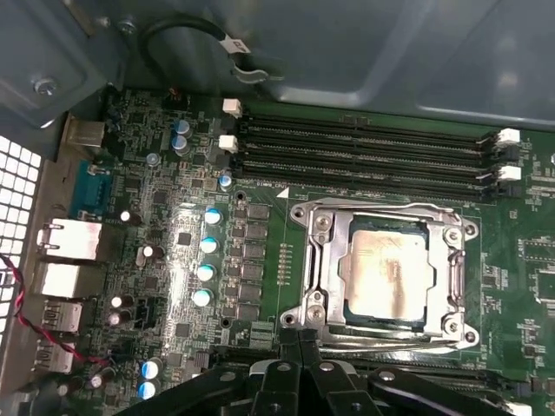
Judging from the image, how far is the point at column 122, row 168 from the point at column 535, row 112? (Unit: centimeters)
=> Around 22.5 centimeters.
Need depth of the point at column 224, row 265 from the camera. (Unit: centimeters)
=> Depth: 17.9 centimeters.
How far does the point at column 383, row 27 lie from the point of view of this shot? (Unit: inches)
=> 5.5 inches, roughly.
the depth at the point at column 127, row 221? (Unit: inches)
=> Somewhere near 6.7 inches.
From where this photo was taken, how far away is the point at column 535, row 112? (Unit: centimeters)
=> Somewhere near 18.5 centimeters.
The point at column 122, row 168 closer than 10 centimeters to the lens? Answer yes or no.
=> no
